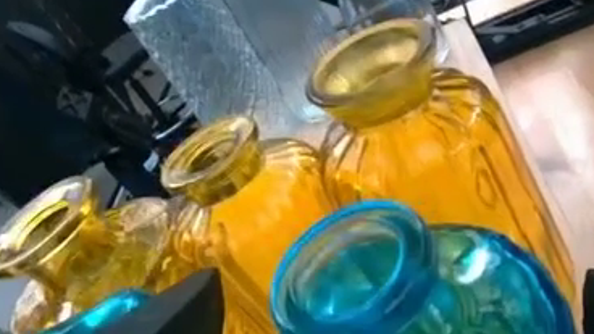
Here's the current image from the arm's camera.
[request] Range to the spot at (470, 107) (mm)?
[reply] 137 millimetres
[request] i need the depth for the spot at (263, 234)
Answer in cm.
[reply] 17.4 centimetres
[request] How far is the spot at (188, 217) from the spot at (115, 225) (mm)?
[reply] 43 millimetres
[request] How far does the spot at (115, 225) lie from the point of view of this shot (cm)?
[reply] 21.3 centimetres
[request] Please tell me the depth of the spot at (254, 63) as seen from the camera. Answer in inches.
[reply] 13.5 inches
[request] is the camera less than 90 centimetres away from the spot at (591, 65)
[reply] Yep
